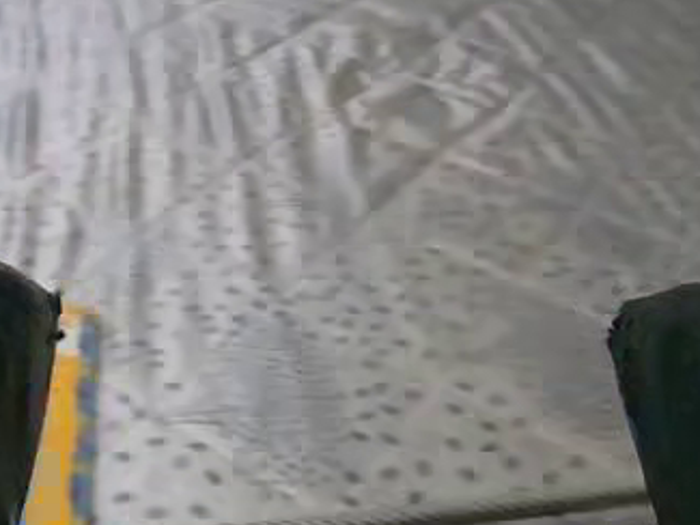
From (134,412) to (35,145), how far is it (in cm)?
24.9

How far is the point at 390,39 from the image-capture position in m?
0.752

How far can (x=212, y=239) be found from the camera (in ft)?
1.673

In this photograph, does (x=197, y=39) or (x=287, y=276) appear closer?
(x=287, y=276)

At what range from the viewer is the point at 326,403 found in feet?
1.378

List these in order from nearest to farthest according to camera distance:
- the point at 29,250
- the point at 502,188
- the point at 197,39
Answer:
the point at 29,250, the point at 502,188, the point at 197,39

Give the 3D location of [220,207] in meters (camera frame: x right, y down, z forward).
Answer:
(-0.080, -0.034, 0.536)

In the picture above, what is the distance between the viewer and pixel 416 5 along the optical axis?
0.817m

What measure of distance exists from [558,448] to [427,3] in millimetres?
524

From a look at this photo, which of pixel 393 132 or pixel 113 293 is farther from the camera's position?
pixel 393 132

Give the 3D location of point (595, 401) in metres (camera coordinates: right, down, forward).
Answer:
(0.119, 0.068, 0.442)

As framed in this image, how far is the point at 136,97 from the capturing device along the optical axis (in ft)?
2.070

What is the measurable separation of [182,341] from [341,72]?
327mm

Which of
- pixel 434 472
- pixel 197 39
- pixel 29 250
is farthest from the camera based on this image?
pixel 197 39

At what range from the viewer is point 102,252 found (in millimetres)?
488

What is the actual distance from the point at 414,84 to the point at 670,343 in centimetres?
61.5

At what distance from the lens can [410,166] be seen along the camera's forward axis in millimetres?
596

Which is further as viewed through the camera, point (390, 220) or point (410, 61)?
point (410, 61)

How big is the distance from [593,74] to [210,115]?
0.326 meters

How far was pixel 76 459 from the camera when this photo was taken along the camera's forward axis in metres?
0.365

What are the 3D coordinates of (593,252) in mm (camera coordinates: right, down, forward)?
(145, -5, 541)

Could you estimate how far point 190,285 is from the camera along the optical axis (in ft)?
1.558

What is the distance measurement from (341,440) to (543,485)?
9.2 cm
